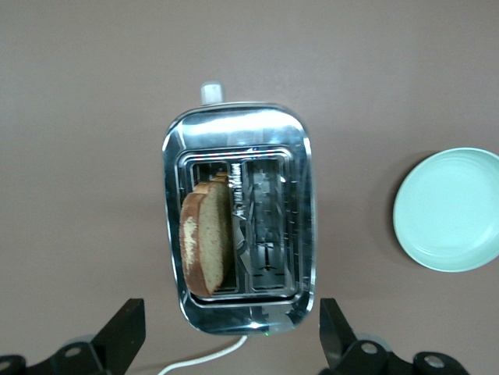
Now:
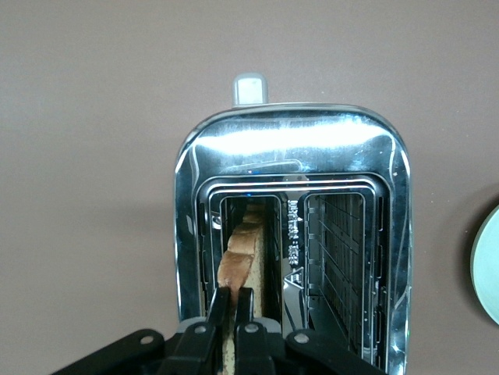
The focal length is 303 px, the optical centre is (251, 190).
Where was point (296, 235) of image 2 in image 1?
[239, 185]
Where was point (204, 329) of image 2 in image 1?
on the gripper
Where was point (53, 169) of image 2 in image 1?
[74, 153]
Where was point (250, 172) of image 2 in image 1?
[209, 146]
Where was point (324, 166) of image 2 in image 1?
[253, 141]
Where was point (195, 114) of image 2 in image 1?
[181, 107]
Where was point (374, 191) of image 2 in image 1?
[286, 157]
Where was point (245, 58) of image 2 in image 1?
[217, 63]
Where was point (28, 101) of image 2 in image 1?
[53, 101]
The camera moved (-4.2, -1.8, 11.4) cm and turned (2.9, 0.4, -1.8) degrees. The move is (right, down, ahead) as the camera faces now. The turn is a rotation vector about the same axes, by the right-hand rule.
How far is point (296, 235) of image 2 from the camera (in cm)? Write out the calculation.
Same point in image 1: (239, 185)
Lens distortion: small
Without the rotation = (239, 185) rotated by (-2.9, -0.4, 1.8) degrees = (237, 200)
Parallax in x = 237 - 296 = -59 px
Pixels from centre = 237 - 251 = -14 px
Depth = (focal length · move right - pixels from centre · move ahead) / parallax = (303 · (-4.2) - (-14) · 11.4) / (-59) = (-1272.6 - (-159.6)) / (-59) = -1113 / (-59) = 18.9 cm
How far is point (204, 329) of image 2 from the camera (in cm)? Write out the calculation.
Same point in image 1: it moves with the camera, so can't triangulate
Depth by eye ≈ 11.7 cm
